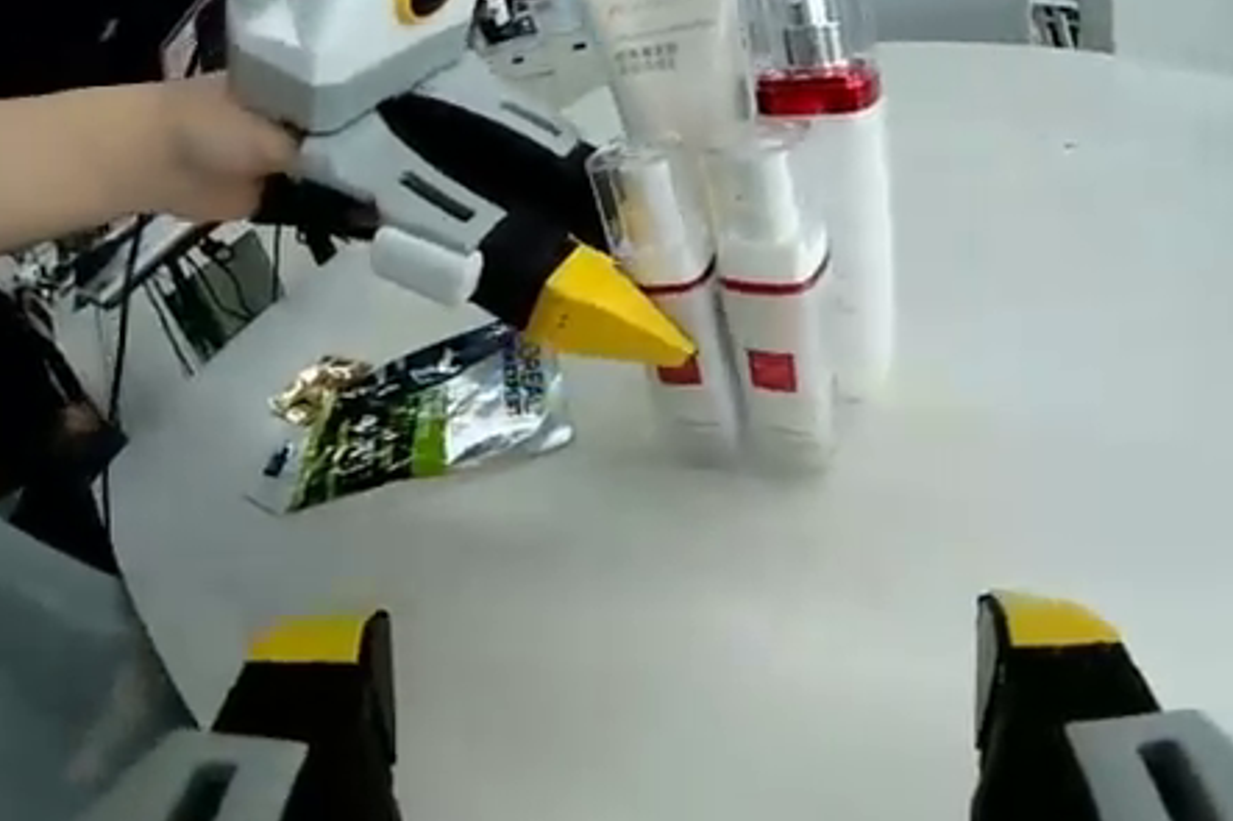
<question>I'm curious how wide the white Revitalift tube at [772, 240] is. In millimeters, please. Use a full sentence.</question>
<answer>To grasp the white Revitalift tube at [772, 240], the gripper must open about 28 mm.</answer>
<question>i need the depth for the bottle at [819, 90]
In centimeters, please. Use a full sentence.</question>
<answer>The bottle at [819, 90] lies at roughly 15.9 cm from the camera.</answer>
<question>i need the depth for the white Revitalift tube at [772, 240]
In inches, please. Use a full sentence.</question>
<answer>The white Revitalift tube at [772, 240] has a depth from the camera of 6.1 in.</answer>
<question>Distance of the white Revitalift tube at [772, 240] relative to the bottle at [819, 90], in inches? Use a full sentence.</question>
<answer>The distance from the bottle at [819, 90] to the white Revitalift tube at [772, 240] is 2.0 in.</answer>
